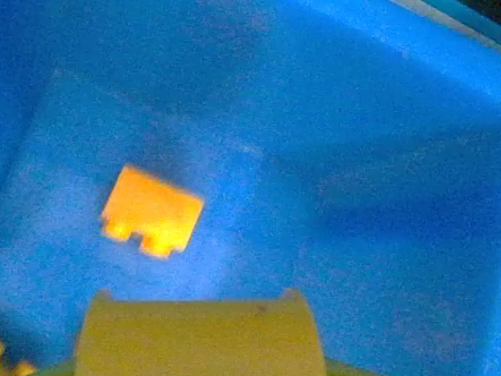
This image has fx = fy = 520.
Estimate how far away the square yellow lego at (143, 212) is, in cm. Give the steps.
Real size ≈ 3.1 cm
Endpoints: (110, 197), (190, 234)
Size in pixels = sqrt((190 - 110)^2 + (234 - 197)^2) = 88 px
Distance from the camera = focal length * real size / size in pixels = 520 * 3.1 / 88 = 18.3 cm
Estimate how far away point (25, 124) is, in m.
0.197
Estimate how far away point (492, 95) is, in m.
0.127
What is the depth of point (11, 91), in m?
0.158
